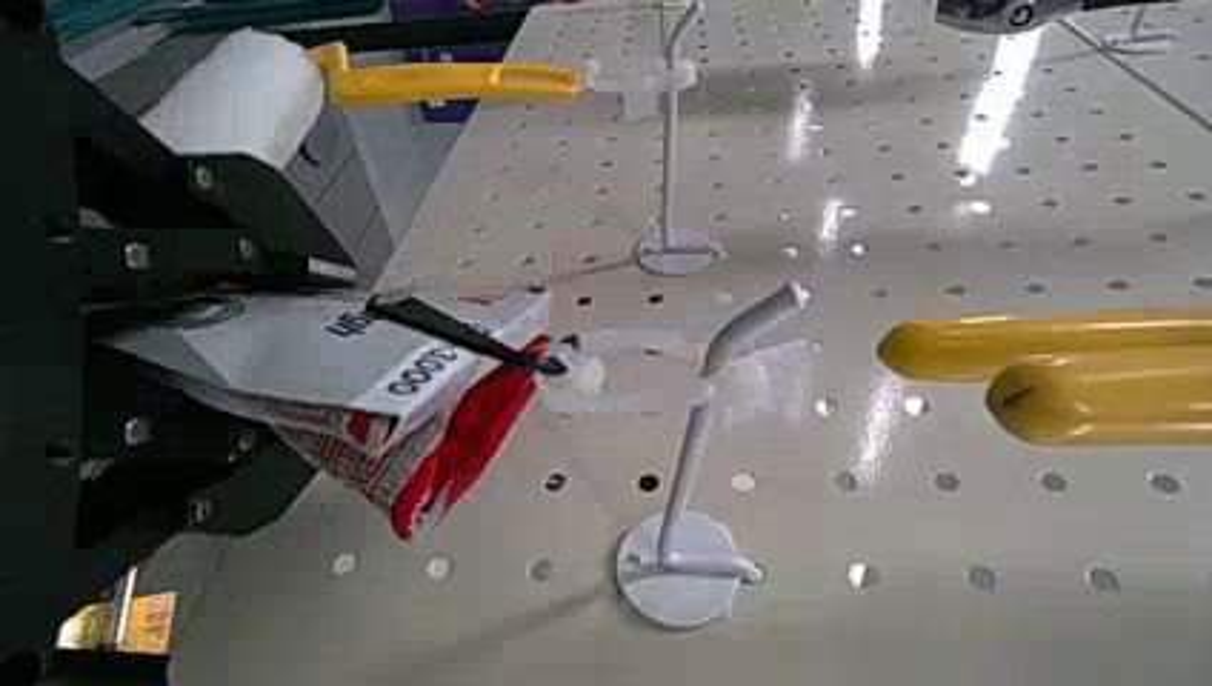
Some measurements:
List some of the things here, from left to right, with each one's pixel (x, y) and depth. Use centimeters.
1. white paint roller: [258, 95]; 22.6 cm
2. yellow handled tool: [433, 81]; 21.9 cm
3. white metal hook: [673, 250]; 27.0 cm
4. white metal hook: [678, 567]; 16.5 cm
5. white pegboard: [878, 158]; 31.4 cm
6. yellow handled tool: [970, 347]; 11.1 cm
7. yellow handled tool: [1124, 395]; 7.4 cm
8. white metal hook: [1133, 41]; 38.1 cm

